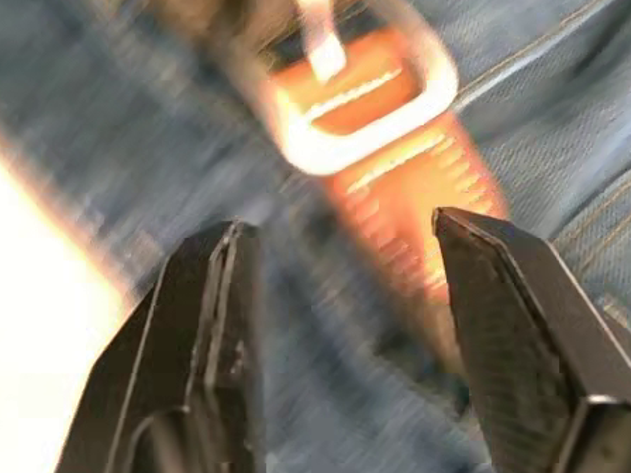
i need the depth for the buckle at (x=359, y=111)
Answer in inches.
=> 4.6 inches from the camera.
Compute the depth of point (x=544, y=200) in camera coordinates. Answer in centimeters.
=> I'd estimate 13.3 centimeters.
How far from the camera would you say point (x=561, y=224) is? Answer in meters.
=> The depth is 0.133 meters.
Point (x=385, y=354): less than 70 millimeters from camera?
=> no
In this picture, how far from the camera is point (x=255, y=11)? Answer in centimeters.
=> Looks like 11.9 centimeters.
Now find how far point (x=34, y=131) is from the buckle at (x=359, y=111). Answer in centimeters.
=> Around 7.0 centimeters.
